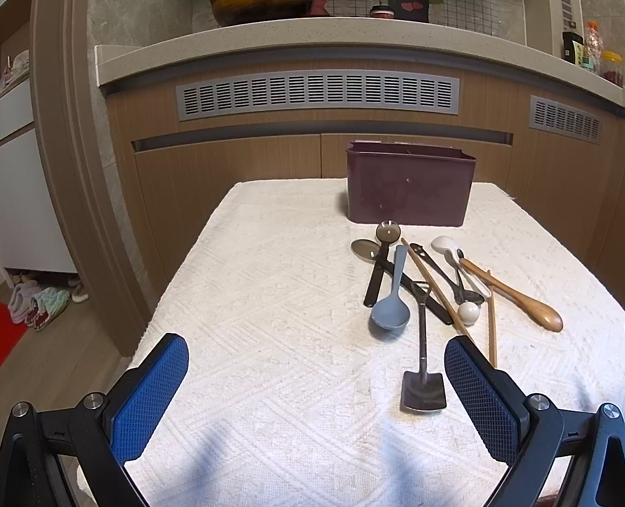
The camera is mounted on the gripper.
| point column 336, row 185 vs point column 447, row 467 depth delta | 438 mm |
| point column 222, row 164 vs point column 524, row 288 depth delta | 336 mm |
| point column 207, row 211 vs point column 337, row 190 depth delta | 125 mm |
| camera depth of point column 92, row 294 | 676 mm |
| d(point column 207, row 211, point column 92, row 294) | 423 mm |
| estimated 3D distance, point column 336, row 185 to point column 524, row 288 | 395 mm |
